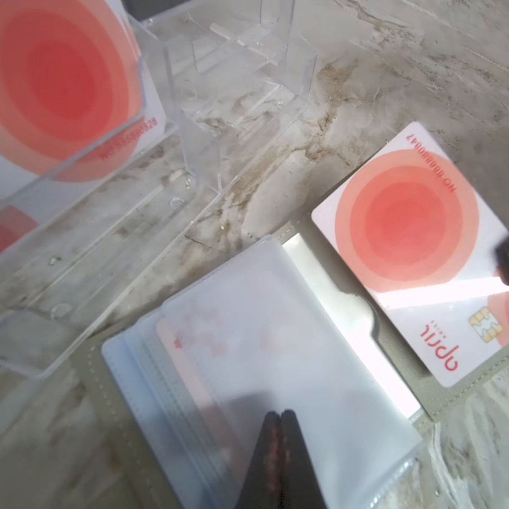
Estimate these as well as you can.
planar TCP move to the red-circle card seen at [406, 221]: right: 5 centimetres, then up: 5 centimetres
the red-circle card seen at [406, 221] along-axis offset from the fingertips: 4 centimetres
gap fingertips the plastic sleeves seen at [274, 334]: 3 centimetres
